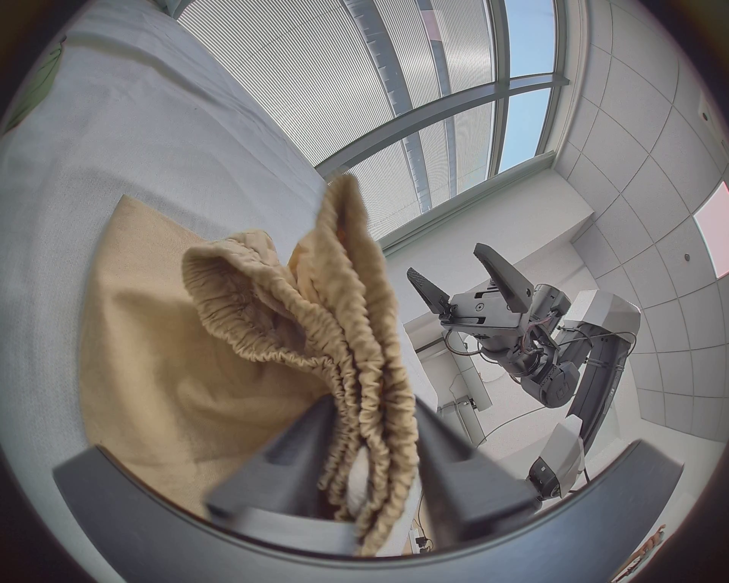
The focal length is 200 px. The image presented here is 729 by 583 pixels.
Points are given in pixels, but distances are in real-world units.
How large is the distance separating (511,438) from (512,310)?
253.0cm

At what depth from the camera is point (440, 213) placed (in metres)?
1.787

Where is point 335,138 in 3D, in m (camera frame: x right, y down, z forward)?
(-0.183, -0.991, 1.061)

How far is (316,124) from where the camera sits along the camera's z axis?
928 millimetres

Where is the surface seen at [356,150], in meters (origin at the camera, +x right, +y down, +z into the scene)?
(-0.052, -0.925, 1.117)

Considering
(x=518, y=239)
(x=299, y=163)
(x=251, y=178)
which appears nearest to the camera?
(x=251, y=178)

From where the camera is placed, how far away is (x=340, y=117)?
3.091 ft

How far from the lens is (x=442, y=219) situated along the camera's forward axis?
1.845 meters

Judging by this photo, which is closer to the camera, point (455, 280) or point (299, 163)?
point (299, 163)

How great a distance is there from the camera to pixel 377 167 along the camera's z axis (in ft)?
4.213

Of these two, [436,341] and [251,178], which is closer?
[251,178]

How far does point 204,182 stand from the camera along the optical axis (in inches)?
7.28

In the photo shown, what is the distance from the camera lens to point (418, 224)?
6.060ft

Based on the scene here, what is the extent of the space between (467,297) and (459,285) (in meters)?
1.762

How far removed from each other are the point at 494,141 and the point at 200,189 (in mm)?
2319

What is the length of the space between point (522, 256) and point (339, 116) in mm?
1998

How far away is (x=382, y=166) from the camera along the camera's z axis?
1.289m

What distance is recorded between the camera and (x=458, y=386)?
2.186 meters

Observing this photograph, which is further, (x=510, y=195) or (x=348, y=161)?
(x=510, y=195)

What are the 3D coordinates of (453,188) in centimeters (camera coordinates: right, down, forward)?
(88.7, -103.6, 172.3)

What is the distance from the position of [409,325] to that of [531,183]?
2203 mm

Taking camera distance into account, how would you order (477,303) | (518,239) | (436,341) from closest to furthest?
(477,303) → (518,239) → (436,341)

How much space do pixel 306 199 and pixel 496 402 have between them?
2.645 metres
